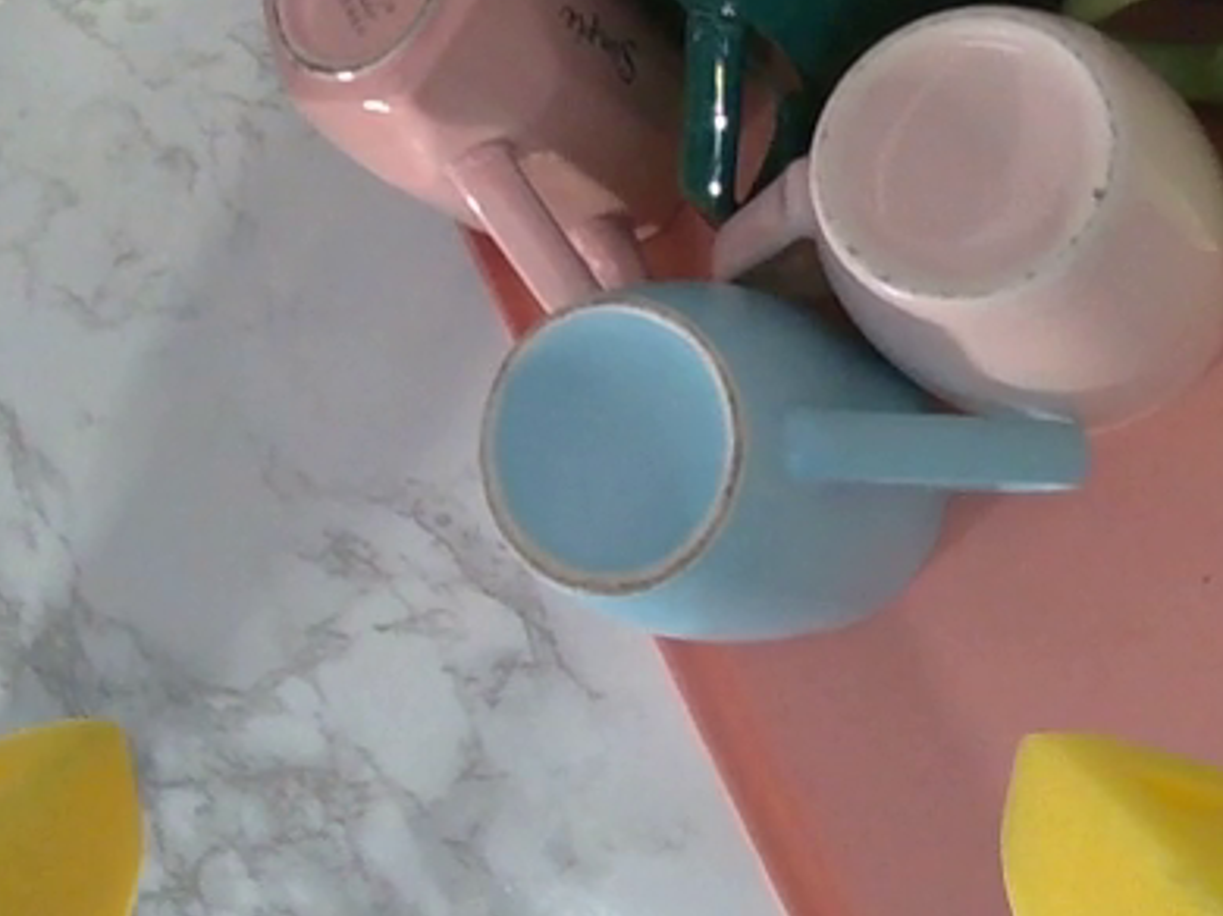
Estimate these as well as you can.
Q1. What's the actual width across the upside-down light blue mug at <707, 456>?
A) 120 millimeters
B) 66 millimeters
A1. B) 66 millimeters

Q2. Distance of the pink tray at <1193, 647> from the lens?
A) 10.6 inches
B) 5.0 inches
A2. A) 10.6 inches

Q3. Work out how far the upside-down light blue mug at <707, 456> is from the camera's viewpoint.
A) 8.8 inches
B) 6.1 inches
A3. A) 8.8 inches

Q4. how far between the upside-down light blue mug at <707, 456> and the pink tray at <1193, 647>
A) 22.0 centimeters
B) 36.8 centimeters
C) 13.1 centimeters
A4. C) 13.1 centimeters

